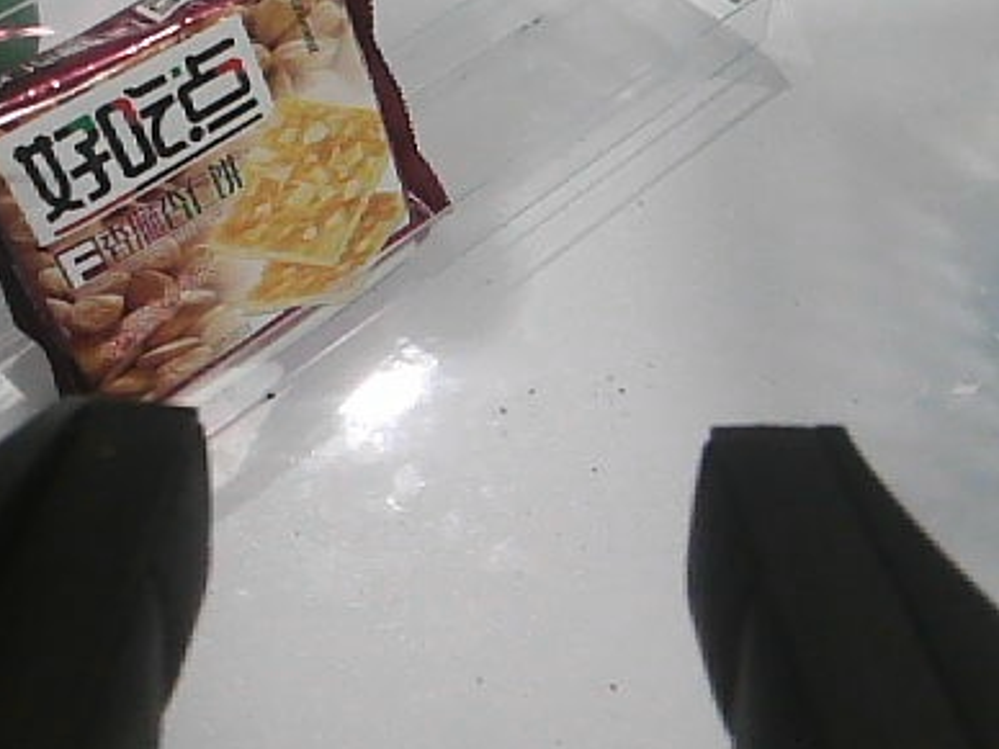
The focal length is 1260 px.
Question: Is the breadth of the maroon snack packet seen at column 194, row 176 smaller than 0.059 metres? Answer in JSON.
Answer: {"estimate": false}

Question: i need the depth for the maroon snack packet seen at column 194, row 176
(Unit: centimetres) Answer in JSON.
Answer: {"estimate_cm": 37.3}

